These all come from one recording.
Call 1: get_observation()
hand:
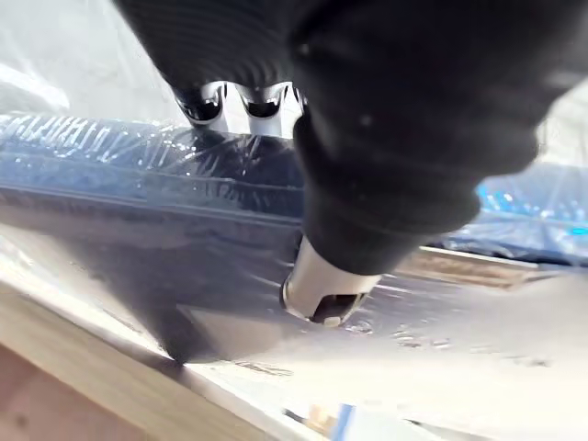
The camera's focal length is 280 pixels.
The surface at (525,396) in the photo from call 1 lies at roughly 11.9 centimeters from the camera.
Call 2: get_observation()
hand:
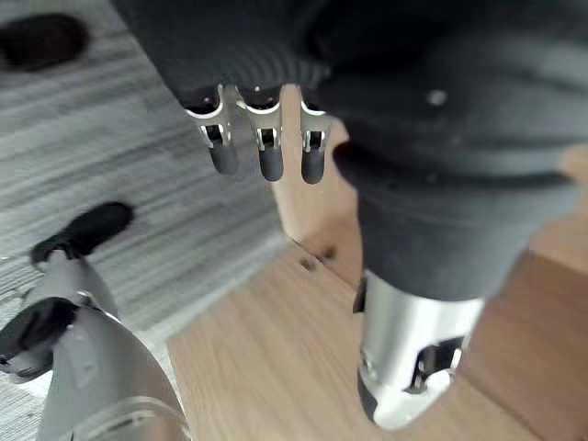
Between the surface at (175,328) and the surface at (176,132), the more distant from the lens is the surface at (175,328).
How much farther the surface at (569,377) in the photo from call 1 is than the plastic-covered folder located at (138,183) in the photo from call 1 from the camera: 2.5 centimeters.
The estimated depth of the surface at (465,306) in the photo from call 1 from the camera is 7.7 centimeters.
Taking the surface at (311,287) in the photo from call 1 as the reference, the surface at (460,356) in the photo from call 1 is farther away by 2.4 centimeters.
